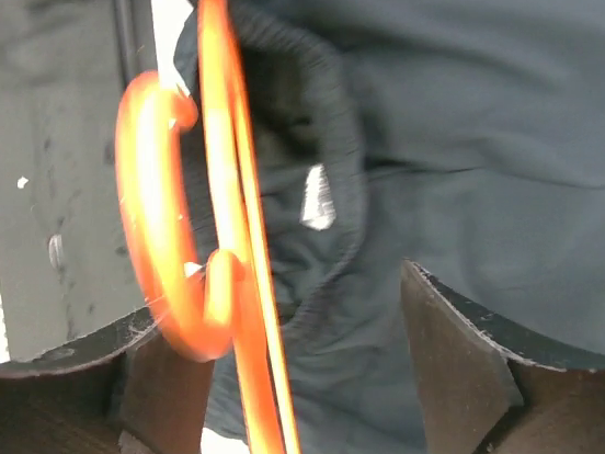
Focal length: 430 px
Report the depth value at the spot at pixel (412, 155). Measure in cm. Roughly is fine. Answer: 28cm
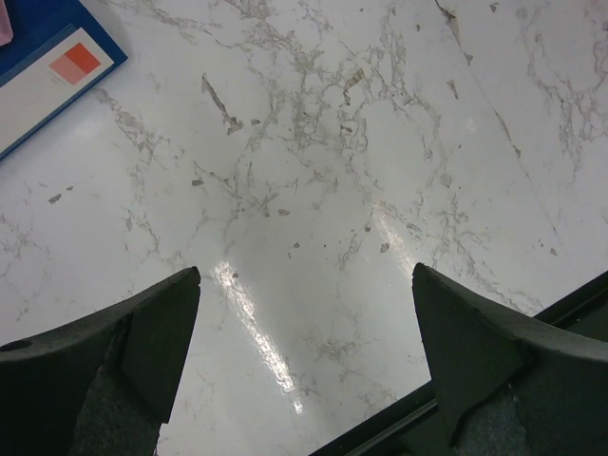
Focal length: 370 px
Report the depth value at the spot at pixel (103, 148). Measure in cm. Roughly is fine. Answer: 34cm
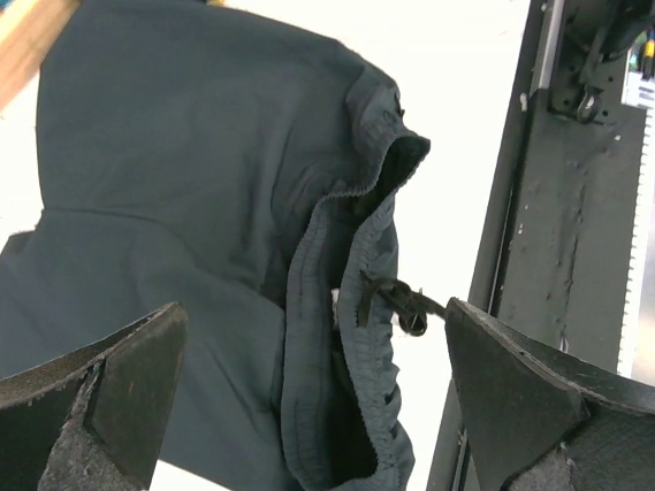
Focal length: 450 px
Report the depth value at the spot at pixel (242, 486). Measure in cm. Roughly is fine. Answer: 33cm
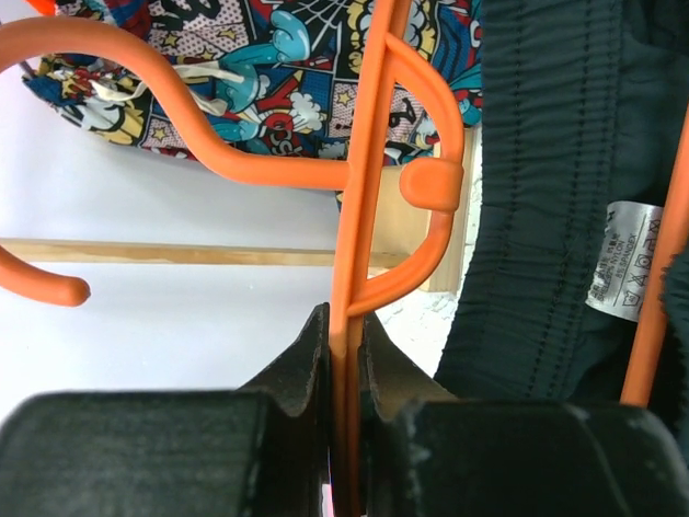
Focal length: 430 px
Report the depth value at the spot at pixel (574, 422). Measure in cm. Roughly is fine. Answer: 3cm
